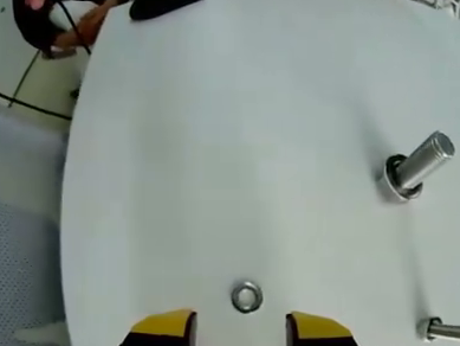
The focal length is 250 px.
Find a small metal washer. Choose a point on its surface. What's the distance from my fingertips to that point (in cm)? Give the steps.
Where the fingertips would meet: pixel (237, 321), depth ≈ 12.5 cm
Small metal washer: pixel (243, 288), depth ≈ 14.8 cm
Forward = object depth - fingertip depth = 14.8 - 12.5 = 2.3 cm
Right of the fingertips ≈ 0.4 cm
Down from the fingertips ≈ -1.2 cm
Total distance = sqrt(forward^2 + right^2 + down^2) = sqrt(2.3^2 + 0.4^2 + (-1.2)^2) = 2.6 cm
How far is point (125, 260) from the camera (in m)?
0.157
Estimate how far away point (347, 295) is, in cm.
14.2
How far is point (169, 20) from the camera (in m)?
0.242
